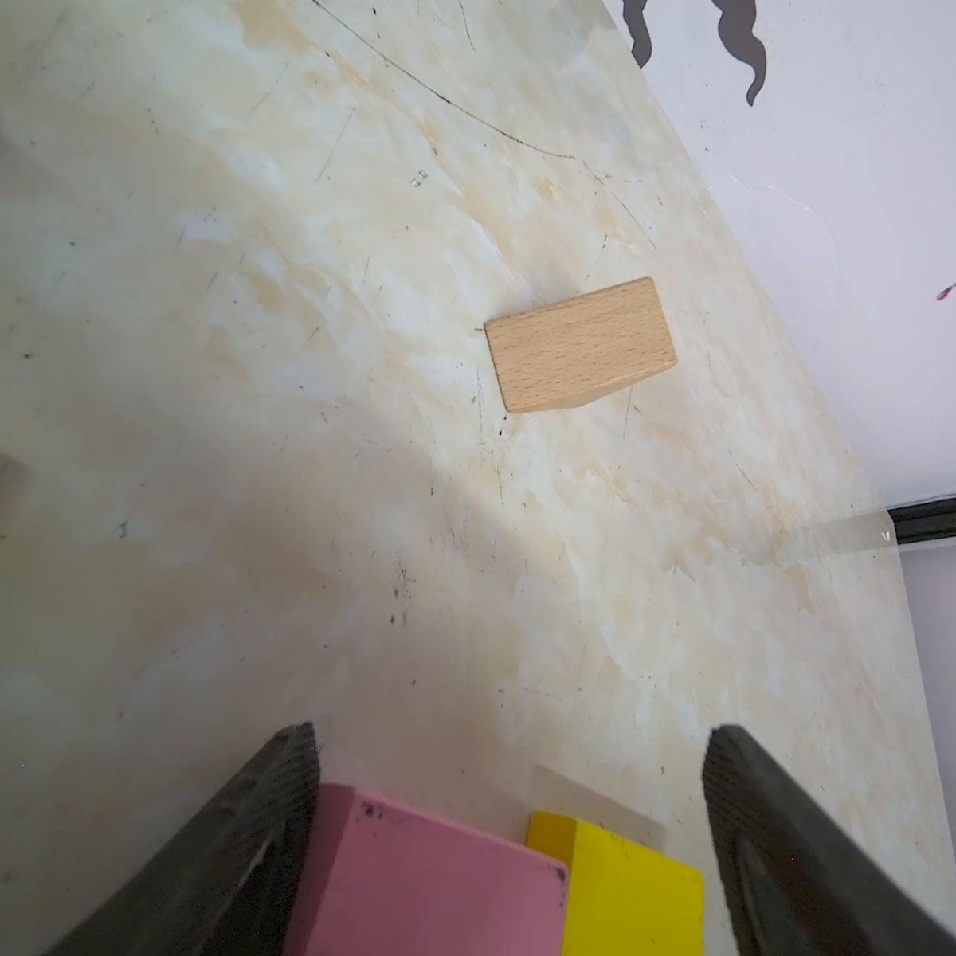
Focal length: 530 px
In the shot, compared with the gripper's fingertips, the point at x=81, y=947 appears lower.
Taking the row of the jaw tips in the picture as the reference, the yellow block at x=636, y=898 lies below it.
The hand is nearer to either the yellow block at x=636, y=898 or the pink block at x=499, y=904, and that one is the pink block.
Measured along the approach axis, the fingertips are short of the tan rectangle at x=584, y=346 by 102 mm.
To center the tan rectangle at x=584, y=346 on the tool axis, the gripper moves 26 mm right and 42 mm up.
